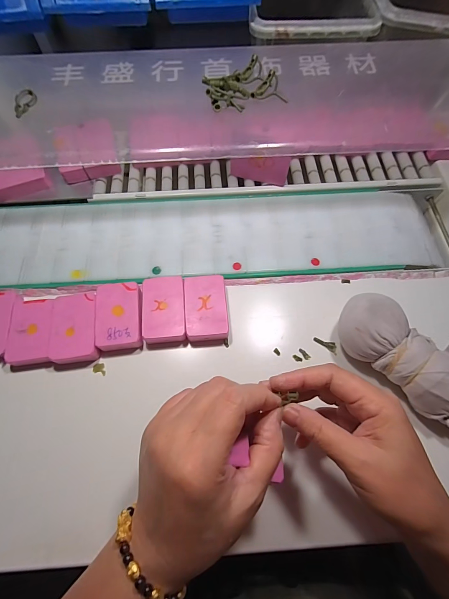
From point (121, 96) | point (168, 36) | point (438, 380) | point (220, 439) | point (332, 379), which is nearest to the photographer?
point (220, 439)

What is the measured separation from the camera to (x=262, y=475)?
18.1cm

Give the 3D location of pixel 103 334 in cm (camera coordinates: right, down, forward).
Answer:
(-12.5, 3.6, 30.8)

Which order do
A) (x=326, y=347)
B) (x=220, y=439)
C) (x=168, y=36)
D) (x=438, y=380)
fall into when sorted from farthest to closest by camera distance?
(x=168, y=36), (x=326, y=347), (x=438, y=380), (x=220, y=439)

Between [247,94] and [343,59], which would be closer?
[247,94]

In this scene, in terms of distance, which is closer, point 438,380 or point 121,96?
point 438,380

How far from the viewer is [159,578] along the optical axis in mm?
172

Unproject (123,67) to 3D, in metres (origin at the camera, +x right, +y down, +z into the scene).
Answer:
(-0.120, -0.276, 0.353)

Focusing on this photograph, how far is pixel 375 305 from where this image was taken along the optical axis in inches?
11.23

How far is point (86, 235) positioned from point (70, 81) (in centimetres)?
17.6

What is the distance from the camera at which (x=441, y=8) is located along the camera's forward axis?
1.527 ft

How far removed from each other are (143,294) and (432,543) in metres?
0.30

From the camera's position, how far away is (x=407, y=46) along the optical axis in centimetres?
37.8

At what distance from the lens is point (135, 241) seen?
0.37 metres

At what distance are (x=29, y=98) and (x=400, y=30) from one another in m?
0.45

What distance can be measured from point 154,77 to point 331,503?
1.584 ft

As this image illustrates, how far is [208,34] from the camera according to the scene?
0.57m

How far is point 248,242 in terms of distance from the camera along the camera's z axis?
14.47 inches

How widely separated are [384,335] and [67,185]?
1.446ft

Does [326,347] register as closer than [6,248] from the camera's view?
Yes

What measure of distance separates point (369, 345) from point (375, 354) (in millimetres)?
11

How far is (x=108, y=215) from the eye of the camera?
38.7cm

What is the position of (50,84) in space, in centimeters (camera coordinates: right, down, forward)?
(-20.3, -25.1, 34.7)
